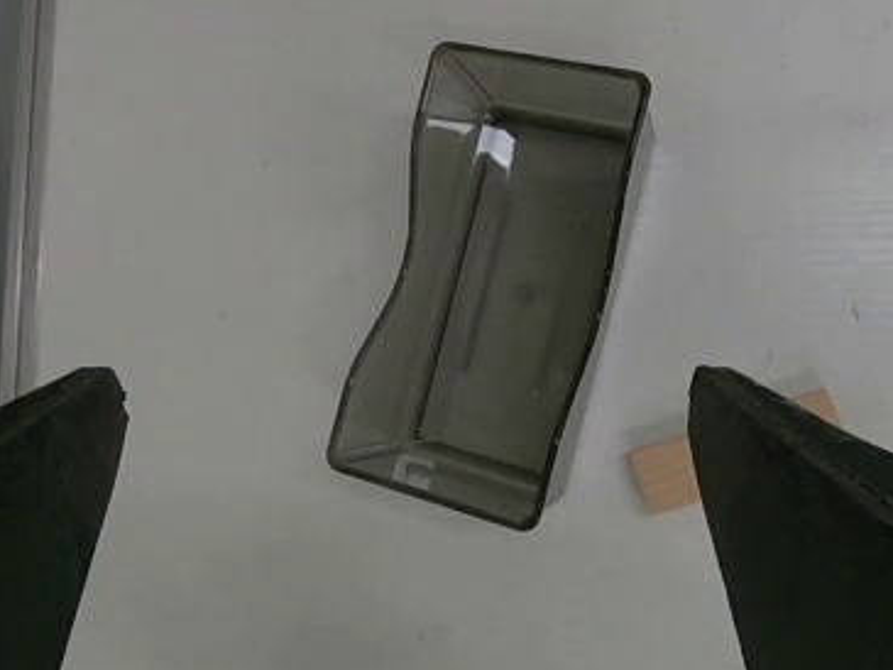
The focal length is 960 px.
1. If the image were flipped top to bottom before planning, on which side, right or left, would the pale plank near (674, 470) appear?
Right.
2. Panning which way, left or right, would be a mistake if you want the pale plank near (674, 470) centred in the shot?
Left.
